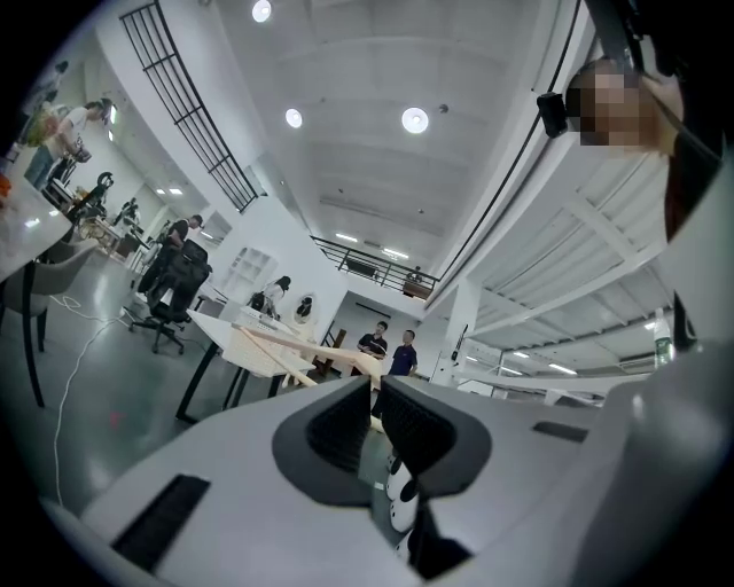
Q: Tell me how far into the scene pixel (485,251) sits, measured from the camera. Round it.
A: 170 centimeters
Q: From where this photo was taken, how far away is pixel (271,161)? Round it.
A: 426 centimeters
Q: Tell me the distance from the viewpoint to pixel (211,272). Round it.
A: 329 centimeters
Q: Check whether the distance from the camera to pixel (325,318) exceeds 200 centimeters.
A: yes
Q: Which object has the greater depth, pixel (489,236) or pixel (318,146)?
A: pixel (318,146)
Q: So how far away from us is pixel (353,306) in this picture? Round it.
A: 525 centimeters
